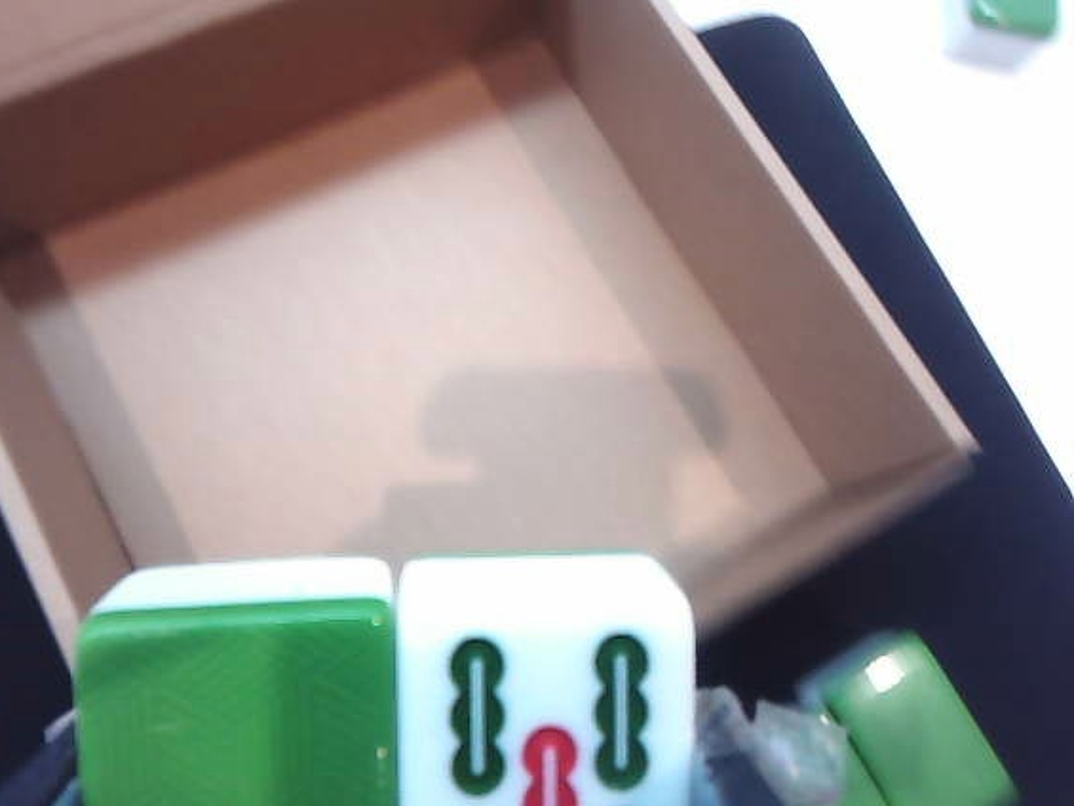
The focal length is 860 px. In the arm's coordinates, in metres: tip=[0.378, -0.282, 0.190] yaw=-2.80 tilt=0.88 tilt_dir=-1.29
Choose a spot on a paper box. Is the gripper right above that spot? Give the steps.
Paper box: at (392, 248)
Spot straight below the gripper: (397, 743)
Offset right in the image ≈ -0.012 m
Offset up in the image ≈ 0.143 m
Image right, in the arm's axes = (cos(yaw), sin(yaw)) = (cos(-2.80), sin(-2.80)) = (-0.942, -0.335)
Image up, in the arm's axes = (-sin(yaw), cos(yaw)) = (0.335, -0.942)
Move = offset right × image right + offset up × image up = -0.012 × (-0.942, -0.335) + 0.143 × (0.335, -0.942) = (0.059, -0.131) m
Target = tip + move = (0.378, -0.282) + (0.059, -0.131) = (0.437, -0.413) m
Distance to move = √(0.059² + (-0.131)²) = 0.144 m
Lined up (within 0.02 m)? 0.144 ≥ 0.02, so no
